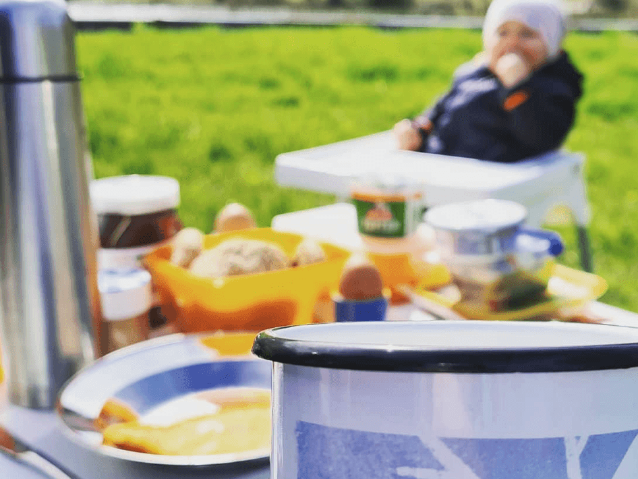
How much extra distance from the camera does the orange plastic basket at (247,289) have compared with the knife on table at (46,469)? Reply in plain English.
The distance from the camera to the orange plastic basket at (247,289) exceeds that to the knife on table at (46,469) by 18.6 cm.
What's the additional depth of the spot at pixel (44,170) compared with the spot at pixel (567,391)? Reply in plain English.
The extra depth of the spot at pixel (44,170) over the spot at pixel (567,391) is 38.2 cm.
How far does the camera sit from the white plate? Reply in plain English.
The depth at the white plate is 109.4 cm.
